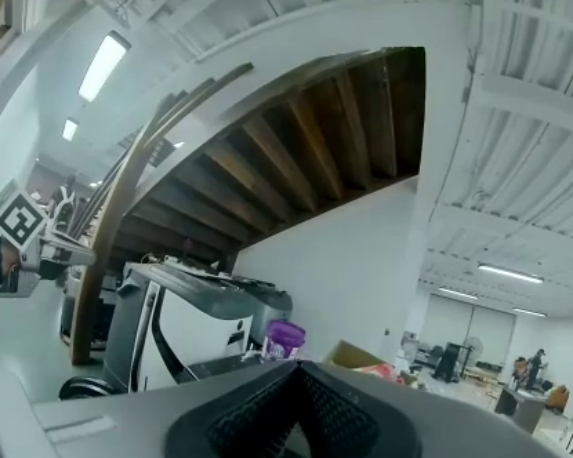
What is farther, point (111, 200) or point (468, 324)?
point (468, 324)

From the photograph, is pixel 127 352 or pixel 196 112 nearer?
pixel 127 352

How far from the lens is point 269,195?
175.5 cm

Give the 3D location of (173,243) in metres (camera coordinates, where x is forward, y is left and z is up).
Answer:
(1.945, 1.120, -0.121)

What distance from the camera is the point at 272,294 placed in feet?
5.015

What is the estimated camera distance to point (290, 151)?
4.892 ft

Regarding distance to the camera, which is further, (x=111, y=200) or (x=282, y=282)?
(x=282, y=282)

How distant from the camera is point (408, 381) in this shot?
0.948 m

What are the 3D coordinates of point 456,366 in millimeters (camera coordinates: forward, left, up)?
(3881, -4658, -3635)

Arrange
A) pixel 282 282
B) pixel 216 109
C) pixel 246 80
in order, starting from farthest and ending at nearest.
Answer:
pixel 282 282 > pixel 216 109 > pixel 246 80

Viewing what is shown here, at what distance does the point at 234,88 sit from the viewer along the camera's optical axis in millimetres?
1255

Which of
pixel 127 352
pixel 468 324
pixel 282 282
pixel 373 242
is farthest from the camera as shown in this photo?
pixel 468 324

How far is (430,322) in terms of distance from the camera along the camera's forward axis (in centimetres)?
465.4

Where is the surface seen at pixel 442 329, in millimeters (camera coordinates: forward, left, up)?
(4432, -4315, -2659)

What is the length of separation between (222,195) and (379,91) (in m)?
1.284

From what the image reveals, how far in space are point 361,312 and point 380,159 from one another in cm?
131.6

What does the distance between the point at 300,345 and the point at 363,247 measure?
1264 mm

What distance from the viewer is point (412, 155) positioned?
159.5cm

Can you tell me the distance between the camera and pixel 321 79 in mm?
946

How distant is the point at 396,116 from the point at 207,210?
5.466 ft

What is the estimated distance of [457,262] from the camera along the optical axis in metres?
3.272

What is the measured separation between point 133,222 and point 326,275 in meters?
1.773

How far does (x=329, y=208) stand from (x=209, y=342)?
1.583 meters
